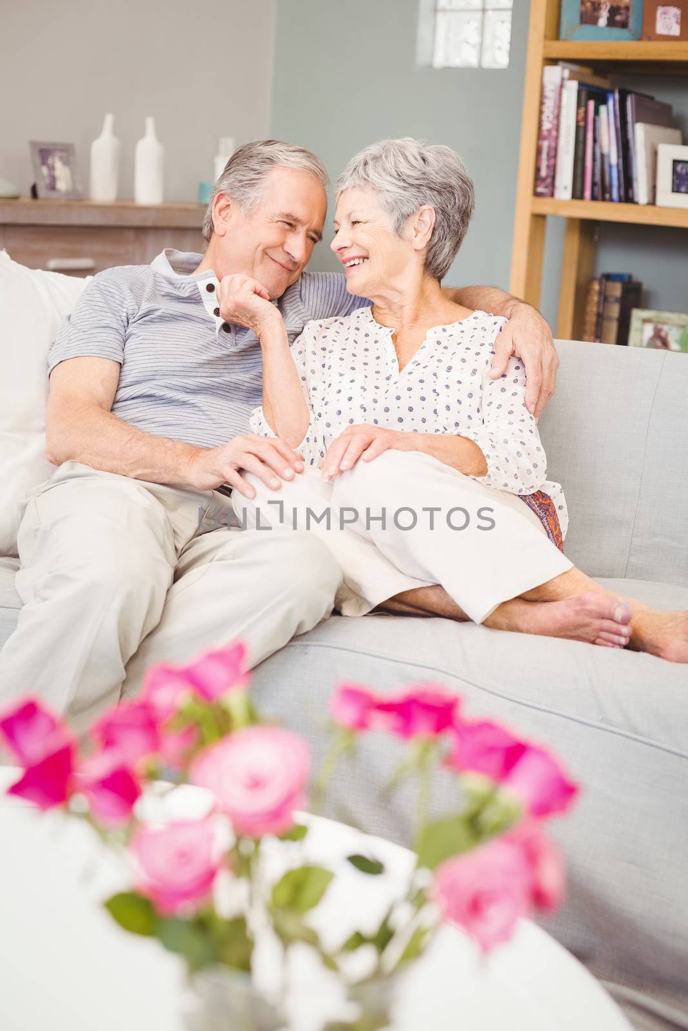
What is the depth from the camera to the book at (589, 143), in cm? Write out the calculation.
Edge pixels: (590, 99), (587, 200)
Real size parallel to the image plane ≈ 27.5 cm
Size in the image = sqrt((590 - 587)^2 + (200 - 99)^2) = 101 px
Focal length ≈ 1060 px
Distance = focal length * real size / size in the image = 1060 * 27.5 / 101 = 288.6 cm
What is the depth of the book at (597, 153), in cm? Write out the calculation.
Edge pixels: (598, 106), (596, 200)
Real size parallel to the image plane ≈ 25.6 cm
Size in the image = sqrt((598 - 596)^2 + (200 - 106)^2) = 94 px
Distance = focal length * real size / size in the image = 1060 * 25.6 / 94 = 288.7 cm
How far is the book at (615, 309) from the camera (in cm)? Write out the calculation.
Edge pixels: (615, 273), (615, 345)
Real size parallel to the image plane ≈ 21.7 cm
Size in the image = 345 - 273 = 72 px
Distance = focal length * real size / size in the image = 1060 * 21.7 / 72 = 319.5 cm
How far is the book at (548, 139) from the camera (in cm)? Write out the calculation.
Edge pixels: (554, 64), (542, 196)
Real size parallel to the image plane ≈ 36.3 cm
Size in the image = sqrt((554 - 542)^2 + (196 - 64)^2) = 133 px
Distance = focal length * real size / size in the image = 1060 * 36.3 / 133 = 289.3 cm
